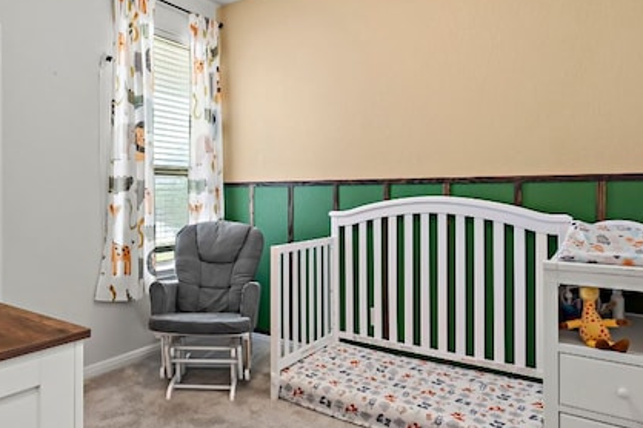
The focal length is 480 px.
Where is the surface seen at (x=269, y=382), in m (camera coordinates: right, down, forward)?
(-0.32, 1.00, 2.92)

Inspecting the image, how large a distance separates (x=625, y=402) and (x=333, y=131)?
2159 mm

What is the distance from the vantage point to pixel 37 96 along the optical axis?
8.30 feet

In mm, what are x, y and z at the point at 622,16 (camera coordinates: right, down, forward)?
(1453, -977, 2535)

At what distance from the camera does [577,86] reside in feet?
8.70

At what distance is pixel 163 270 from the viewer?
3.46 meters

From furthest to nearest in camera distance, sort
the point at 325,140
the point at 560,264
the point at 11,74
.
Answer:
the point at 325,140
the point at 11,74
the point at 560,264

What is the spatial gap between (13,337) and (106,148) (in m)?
2.31

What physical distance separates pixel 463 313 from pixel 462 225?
0.50 metres

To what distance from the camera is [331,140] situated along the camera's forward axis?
3.40 meters

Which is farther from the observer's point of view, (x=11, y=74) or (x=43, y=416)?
(x=11, y=74)

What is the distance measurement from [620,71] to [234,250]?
7.63 ft

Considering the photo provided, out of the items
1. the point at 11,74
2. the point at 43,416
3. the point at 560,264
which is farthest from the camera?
the point at 11,74

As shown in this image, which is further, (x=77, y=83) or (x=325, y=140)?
(x=325, y=140)

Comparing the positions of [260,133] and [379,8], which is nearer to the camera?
[379,8]

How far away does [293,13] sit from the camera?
3.50 meters

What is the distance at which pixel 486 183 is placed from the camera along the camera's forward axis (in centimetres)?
290

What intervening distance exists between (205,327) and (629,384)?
1883mm

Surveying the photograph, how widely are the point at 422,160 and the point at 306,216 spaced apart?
924mm

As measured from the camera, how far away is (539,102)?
9.01 feet

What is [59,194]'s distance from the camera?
105 inches

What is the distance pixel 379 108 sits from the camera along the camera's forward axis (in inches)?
126

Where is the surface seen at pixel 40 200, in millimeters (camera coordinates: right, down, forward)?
(-1616, -72, 2580)
